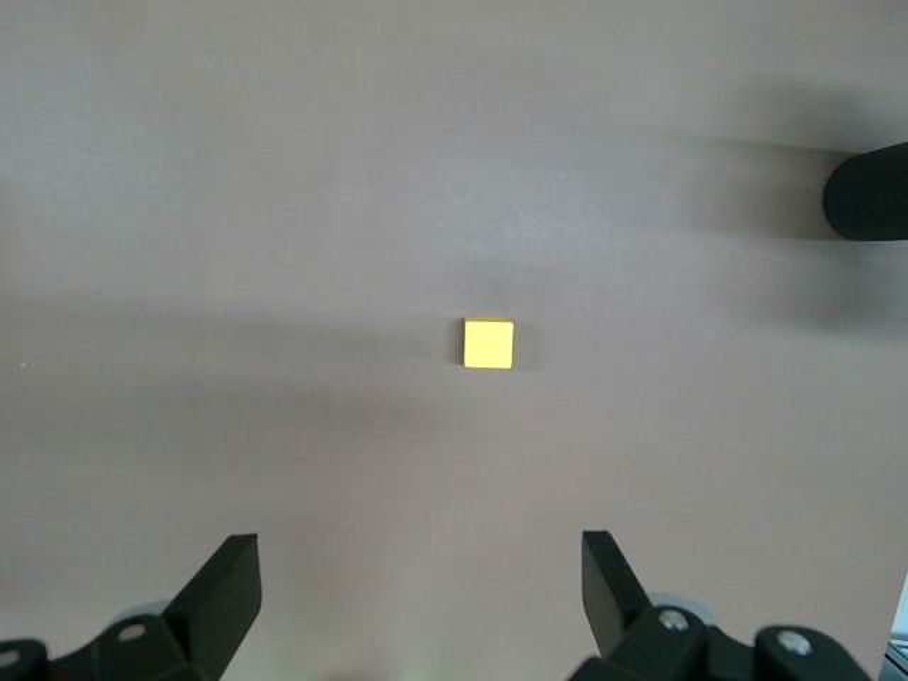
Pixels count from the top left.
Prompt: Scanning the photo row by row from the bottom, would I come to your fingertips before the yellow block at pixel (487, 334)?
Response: Yep.

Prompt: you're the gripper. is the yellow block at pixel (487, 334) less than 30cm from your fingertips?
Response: Nope.

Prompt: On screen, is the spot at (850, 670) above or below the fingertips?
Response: Below.

